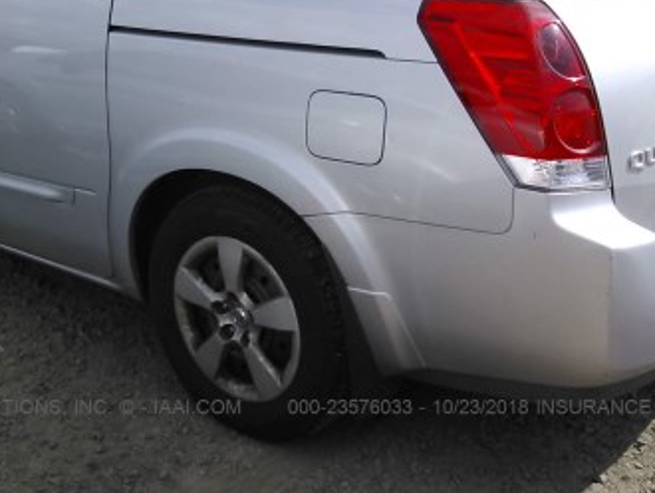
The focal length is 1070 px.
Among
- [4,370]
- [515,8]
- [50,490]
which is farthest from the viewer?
[4,370]

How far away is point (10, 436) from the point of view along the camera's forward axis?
10.4 ft

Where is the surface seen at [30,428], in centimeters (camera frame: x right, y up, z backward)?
(-88, -54, -319)

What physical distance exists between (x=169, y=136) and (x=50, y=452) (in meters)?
0.97

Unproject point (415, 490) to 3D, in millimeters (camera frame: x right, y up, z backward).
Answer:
(233, -643, -2915)

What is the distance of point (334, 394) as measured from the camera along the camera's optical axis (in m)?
2.88

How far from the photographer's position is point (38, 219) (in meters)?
3.46

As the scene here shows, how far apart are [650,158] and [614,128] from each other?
0.14 metres

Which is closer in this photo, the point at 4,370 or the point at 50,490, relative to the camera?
the point at 50,490

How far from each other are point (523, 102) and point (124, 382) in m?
1.71

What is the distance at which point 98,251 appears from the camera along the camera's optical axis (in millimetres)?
3319

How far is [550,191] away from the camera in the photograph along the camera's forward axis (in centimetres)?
238

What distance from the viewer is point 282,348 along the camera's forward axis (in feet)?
9.65

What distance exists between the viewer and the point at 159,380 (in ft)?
11.4

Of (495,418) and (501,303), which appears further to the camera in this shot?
(495,418)

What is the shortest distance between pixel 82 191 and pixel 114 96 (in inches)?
14.2

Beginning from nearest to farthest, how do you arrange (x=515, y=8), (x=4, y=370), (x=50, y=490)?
(x=515, y=8) < (x=50, y=490) < (x=4, y=370)

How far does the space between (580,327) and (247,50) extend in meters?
1.07

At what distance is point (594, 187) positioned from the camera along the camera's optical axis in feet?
7.92

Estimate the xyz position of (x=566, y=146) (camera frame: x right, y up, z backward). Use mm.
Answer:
(528, 223, -2385)

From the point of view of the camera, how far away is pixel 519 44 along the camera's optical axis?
238cm

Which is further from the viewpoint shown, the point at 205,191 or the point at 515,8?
the point at 205,191

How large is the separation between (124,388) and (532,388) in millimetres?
1395
